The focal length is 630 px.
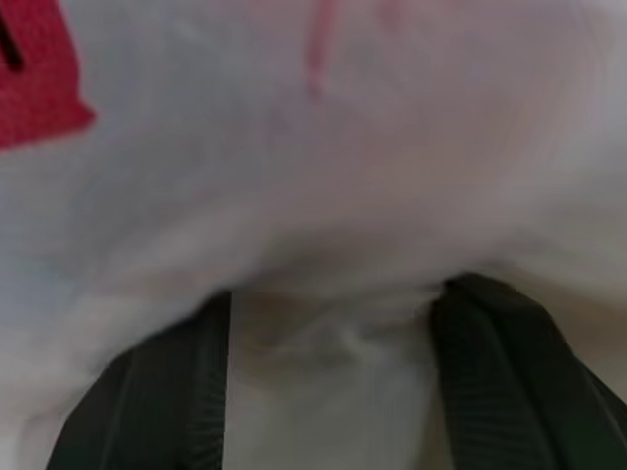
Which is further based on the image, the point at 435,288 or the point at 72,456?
the point at 435,288

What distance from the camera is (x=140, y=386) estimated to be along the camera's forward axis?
6.8cm

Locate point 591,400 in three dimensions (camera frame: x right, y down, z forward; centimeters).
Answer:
(2.9, 1.7, 6.7)

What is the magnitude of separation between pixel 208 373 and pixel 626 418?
0.044 metres

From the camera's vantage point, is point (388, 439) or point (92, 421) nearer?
point (92, 421)

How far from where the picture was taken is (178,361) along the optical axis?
0.071 metres

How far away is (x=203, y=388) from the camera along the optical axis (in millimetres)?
70

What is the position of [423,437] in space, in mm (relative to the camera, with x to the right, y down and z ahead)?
(15, 29, 91)

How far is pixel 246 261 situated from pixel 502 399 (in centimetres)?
3.4

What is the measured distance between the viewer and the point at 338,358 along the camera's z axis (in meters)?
0.090

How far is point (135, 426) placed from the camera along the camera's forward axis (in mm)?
64

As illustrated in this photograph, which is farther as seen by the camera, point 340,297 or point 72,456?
point 340,297

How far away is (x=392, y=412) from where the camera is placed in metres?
0.091

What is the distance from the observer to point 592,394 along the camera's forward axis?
0.068 m

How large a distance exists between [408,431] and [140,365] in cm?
4.1

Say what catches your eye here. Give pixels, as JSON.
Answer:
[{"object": "bag", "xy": [326, 178]}]

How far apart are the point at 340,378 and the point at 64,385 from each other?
38 millimetres

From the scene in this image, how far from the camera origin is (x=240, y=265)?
0.263ft
